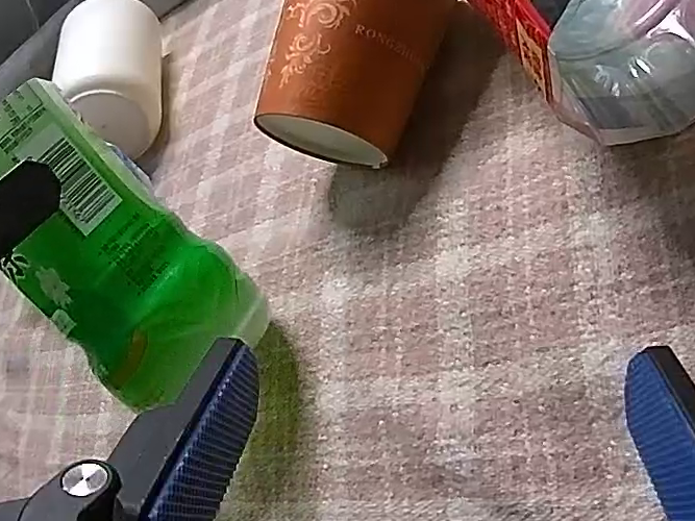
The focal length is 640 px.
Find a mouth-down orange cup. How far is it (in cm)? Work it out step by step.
Position in the image: (366, 10)
Endpoints: (281, 11), (435, 50)
Apparent size = √((435 - 281)² + (50 - 11)²) = 159 px
Physical size ≈ 5.8 cm
Depth = focal length · physical size / apparent size = 640 · 5.8 / 159 = 23.3 cm
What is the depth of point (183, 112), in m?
0.357
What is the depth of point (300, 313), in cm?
23.0
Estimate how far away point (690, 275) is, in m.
0.162
